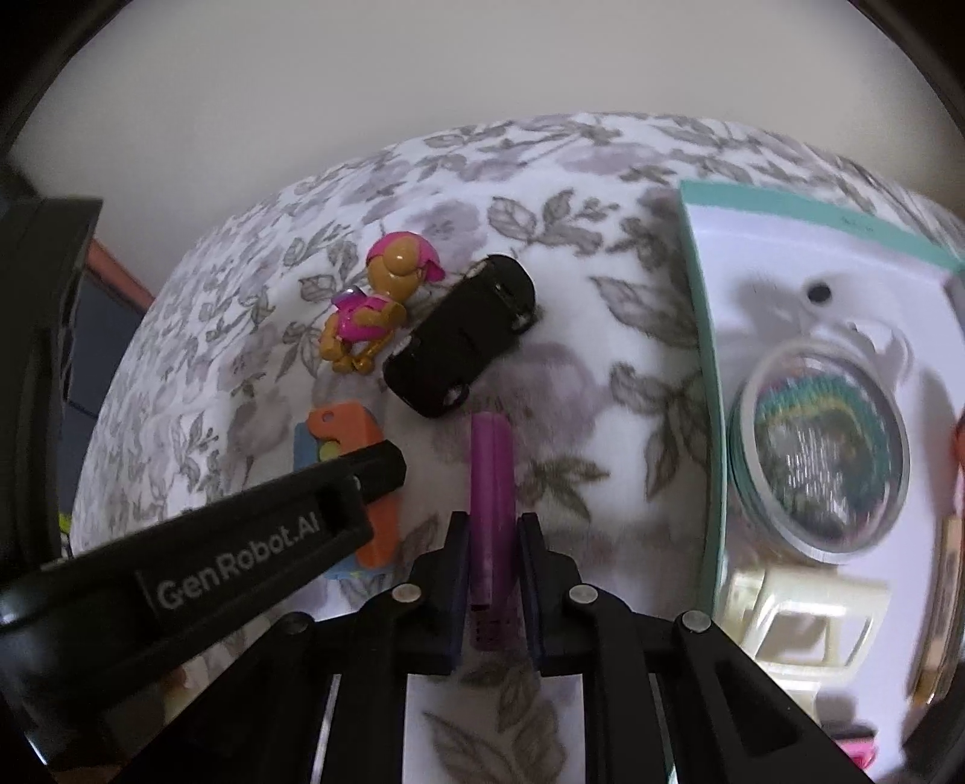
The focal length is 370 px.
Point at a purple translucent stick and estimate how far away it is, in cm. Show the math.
Location: (490, 483)
Endpoints: (470, 531), (515, 530)
Size in the image = sqrt((515 - 470)**2 + (531 - 530)**2) = 45 px
Real size ~ 1.4 cm
Depth = focal length * real size / size in the image = 370 * 1.4 / 45 = 11.5 cm
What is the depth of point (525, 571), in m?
0.093
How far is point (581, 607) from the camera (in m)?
0.074
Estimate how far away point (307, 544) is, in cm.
5.7
